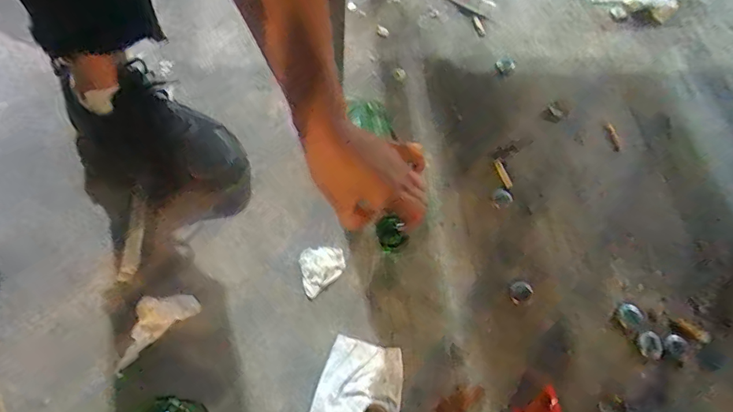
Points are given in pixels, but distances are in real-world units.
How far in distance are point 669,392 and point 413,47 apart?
56.4cm

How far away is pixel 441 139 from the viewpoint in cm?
60.5

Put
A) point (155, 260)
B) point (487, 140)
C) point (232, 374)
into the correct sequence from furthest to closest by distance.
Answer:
point (487, 140) → point (155, 260) → point (232, 374)

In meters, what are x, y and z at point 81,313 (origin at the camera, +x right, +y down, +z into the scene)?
(-0.312, 0.118, 0.480)

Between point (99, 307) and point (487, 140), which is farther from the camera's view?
point (487, 140)

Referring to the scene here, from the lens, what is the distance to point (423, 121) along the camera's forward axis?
2.052 ft

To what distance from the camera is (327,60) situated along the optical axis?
0.348m

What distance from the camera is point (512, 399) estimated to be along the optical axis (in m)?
0.447

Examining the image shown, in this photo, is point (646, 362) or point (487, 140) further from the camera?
point (487, 140)

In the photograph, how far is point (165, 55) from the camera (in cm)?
67.4

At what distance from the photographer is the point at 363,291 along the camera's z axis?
49.9 centimetres

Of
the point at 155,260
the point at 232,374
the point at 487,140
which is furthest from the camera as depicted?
the point at 487,140

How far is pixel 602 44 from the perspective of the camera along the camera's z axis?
2.444ft

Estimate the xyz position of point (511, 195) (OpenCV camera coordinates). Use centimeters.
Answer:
(19.0, -1.4, 57.1)

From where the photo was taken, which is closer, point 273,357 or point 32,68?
point 273,357

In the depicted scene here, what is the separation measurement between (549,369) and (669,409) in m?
0.120

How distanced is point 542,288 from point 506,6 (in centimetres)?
47.6

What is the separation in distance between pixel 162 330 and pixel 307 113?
0.939 ft

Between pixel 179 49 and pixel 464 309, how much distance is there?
57.2cm

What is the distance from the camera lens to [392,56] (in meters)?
0.676

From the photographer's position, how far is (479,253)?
52.9 cm

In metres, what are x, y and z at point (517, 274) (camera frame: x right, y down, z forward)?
(0.178, 0.081, 0.514)

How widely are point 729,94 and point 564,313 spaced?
505mm
